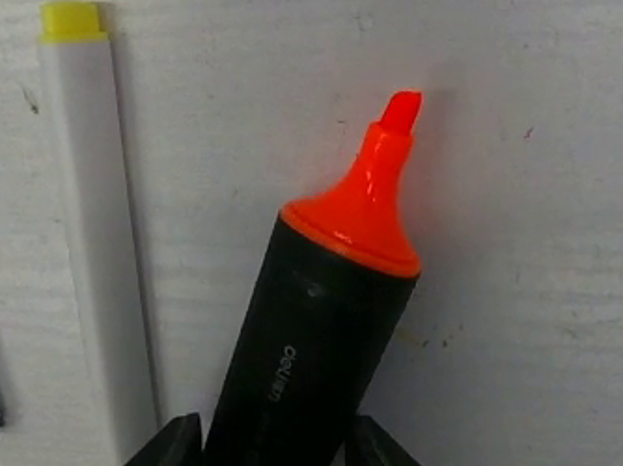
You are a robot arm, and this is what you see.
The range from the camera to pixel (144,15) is 13.4 cm.
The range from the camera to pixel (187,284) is 14.6 cm.
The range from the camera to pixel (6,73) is 14.1 cm.
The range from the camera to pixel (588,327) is 13.6 cm.
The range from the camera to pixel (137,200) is 14.4 cm.
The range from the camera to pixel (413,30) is 12.8 cm.
